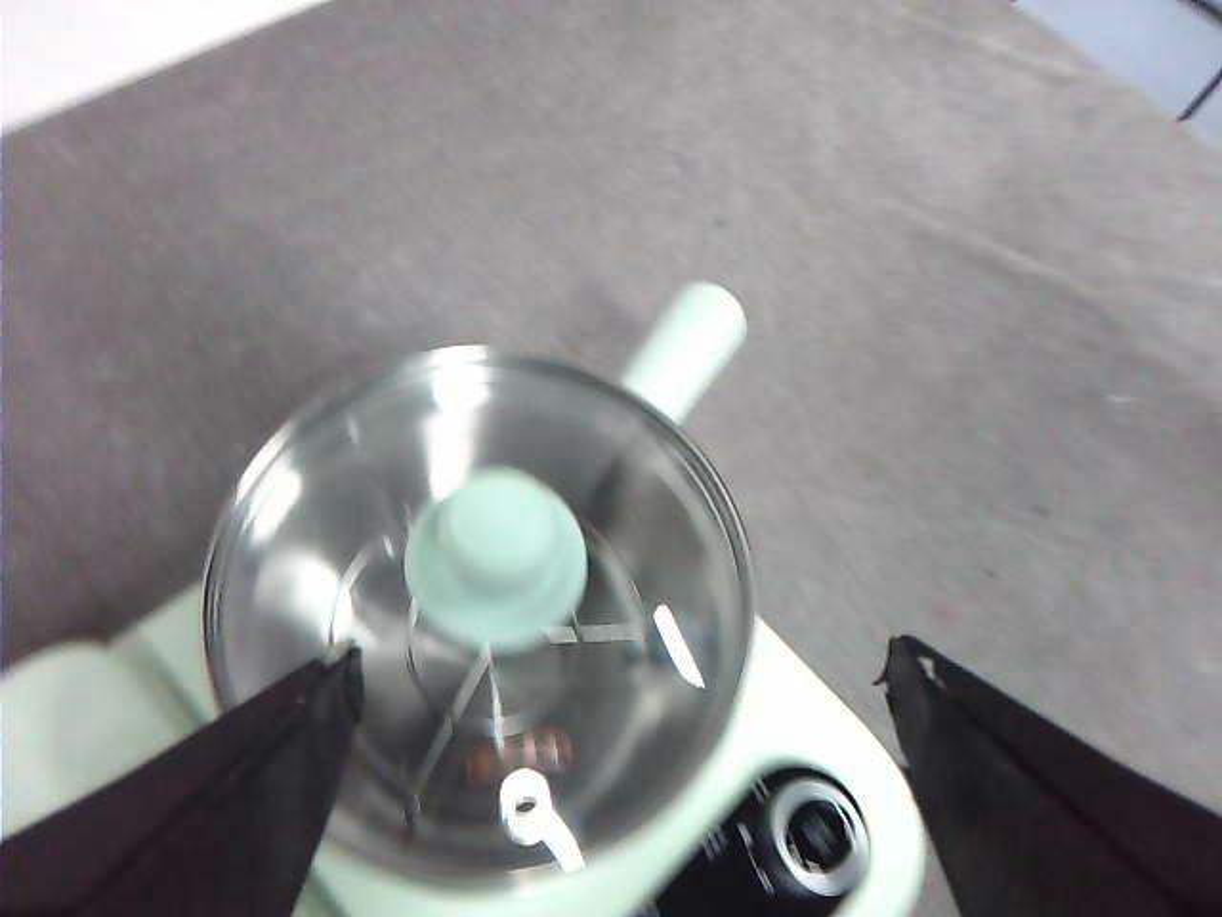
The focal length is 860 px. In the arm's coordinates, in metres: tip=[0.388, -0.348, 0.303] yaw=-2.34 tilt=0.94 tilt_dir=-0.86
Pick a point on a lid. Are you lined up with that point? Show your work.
Lid: pixel (524, 545)
Going straight down, the gripper lands at: (577, 835)
Offset right in the picture ~ -0.017 m
Offset up in the picture ~ 0.061 m
Picture right, in the arm's axes = (cos(yaw), sin(yaw)) = (cos(-2.34), sin(-2.34)) = (-0.696, -0.718)
Picture up, in the arm's axes = (-sin(yaw), cos(yaw)) = (0.718, -0.696)
Move = offset right * picture right + offset up * picture up = -0.017 * (-0.696, -0.718) + 0.061 * (0.718, -0.696) = (0.056, -0.030) m
New position = tip + move = (0.388, -0.348) + (0.056, -0.030) = (0.444, -0.378) m
Distance to move = sqrt(0.056**2 + (-0.030)**2) = 0.064 m
Lined up (within 0.02 m)? 0.064 >= 0.02, so no
